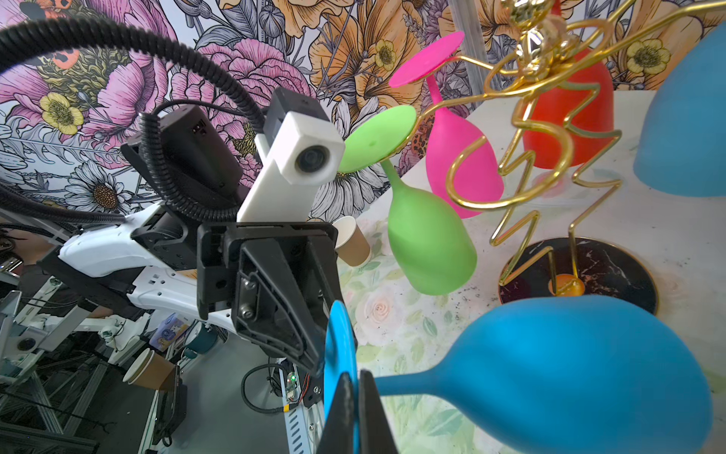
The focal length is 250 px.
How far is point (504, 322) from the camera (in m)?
0.13
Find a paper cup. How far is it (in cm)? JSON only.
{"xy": [351, 244], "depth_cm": 54.2}
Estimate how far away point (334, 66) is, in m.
0.60
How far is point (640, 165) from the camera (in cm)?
22.4
